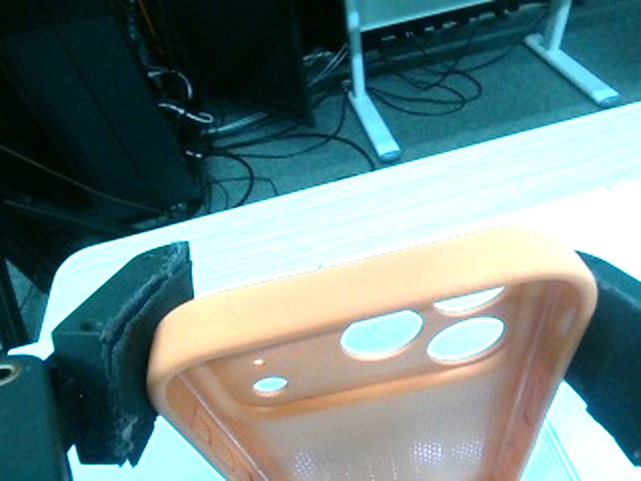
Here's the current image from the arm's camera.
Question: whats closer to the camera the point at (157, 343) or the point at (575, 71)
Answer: The point at (157, 343) is nearer.

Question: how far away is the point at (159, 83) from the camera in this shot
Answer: Maybe 1.34 m.

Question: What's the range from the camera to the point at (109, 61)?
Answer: It's about 0.95 m away.

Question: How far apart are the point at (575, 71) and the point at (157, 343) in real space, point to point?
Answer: Estimated: 1.77 m.

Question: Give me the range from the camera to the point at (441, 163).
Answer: The point at (441, 163) sits about 0.36 m away.

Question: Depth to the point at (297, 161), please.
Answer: Close to 1.44 m.

